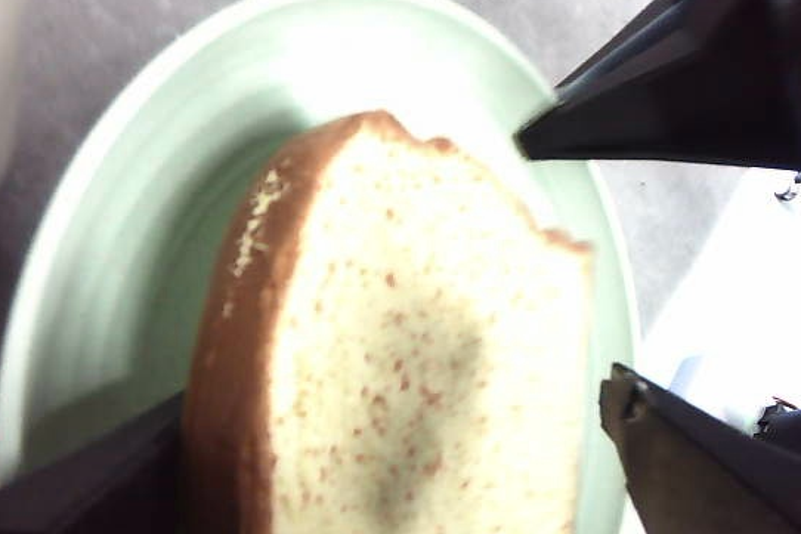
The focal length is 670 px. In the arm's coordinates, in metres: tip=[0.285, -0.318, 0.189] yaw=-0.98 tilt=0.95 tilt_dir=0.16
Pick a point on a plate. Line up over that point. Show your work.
Plate: pixel (308, 52)
Where the gripper would land: (421, 387)
Gap right in the picture ≈ -0.026 m
Gap up in the picture ≈ 0.084 m
Picture right, in the arm's axes = (cos(yaw), sin(yaw)) = (cos(-0.98), sin(-0.98)) = (0.557, -0.830)
Picture up, in the arm's axes = (-sin(yaw), cos(yaw)) = (0.830, 0.557)
Move = gap right * picture right + gap up * picture up = -0.026 * (0.557, -0.830) + 0.084 * (0.830, 0.557) = (0.055, 0.068) m
New position = tip + move = (0.285, -0.318) + (0.055, 0.068) = (0.340, -0.250) m
Distance to move = sqrt(0.055^2 + 0.068^2) = 0.087 m
Lined up to begin with (within 0.02 m)? 0.087 >= 0.02, so no
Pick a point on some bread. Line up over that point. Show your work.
Bread: pixel (383, 406)
Where the gripper would land: (421, 387)
Gap right in the picture ≈ -0.023 m
Gap up in the picture ≈ -0.012 m
Picture right, in the arm's axes = (cos(yaw), sin(yaw)) = (cos(-0.98), sin(-0.98)) = (0.557, -0.830)
Picture up, in the arm's axes = (-sin(yaw), cos(yaw)) = (0.830, 0.557)
Move = gap right * picture right + gap up * picture up = -0.023 * (0.557, -0.830) + (-0.012) * (0.830, 0.557) = (-0.023, 0.012) m
New position = tip + move = (0.285, -0.318) + (-0.023, 0.012) = (0.262, -0.306) m
Distance to move = sqrt((-0.023)^2 + 0.012^2) = 0.026 m
Lined up to begin with (within 0.02 m)? 0.026 >= 0.02, so no
